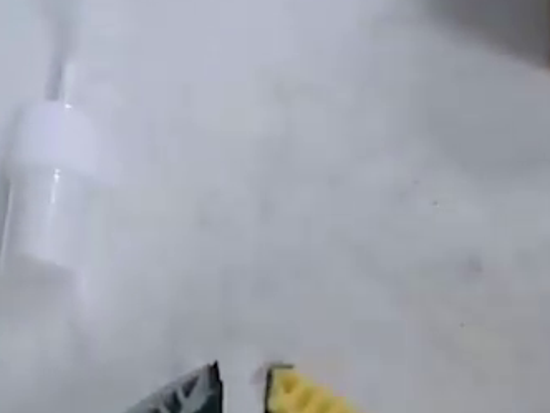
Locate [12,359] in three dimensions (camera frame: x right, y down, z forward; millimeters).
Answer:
(-62, 36, 177)

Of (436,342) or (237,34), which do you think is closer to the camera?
(436,342)

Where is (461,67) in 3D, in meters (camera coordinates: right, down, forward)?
(0.046, -0.035, 0.188)

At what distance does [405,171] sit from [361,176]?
10mm

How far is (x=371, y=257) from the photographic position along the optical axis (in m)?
0.171

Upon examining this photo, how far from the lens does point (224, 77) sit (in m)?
0.199

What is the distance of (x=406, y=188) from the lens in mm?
176

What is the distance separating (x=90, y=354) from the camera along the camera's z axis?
0.570 feet

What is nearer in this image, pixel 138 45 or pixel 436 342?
pixel 436 342

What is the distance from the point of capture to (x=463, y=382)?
6.14 inches

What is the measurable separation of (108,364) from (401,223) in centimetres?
7.5

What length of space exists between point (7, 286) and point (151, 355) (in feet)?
0.141

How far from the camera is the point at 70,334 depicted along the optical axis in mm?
177

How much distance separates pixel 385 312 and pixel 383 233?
19 millimetres

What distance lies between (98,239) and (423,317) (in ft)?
0.267

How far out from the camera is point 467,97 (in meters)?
0.184

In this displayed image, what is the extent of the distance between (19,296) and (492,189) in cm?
11.6

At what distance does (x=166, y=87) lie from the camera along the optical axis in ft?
0.659

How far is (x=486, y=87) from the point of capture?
184 mm

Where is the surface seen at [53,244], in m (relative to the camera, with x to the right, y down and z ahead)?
(-0.055, 0.010, 0.187)
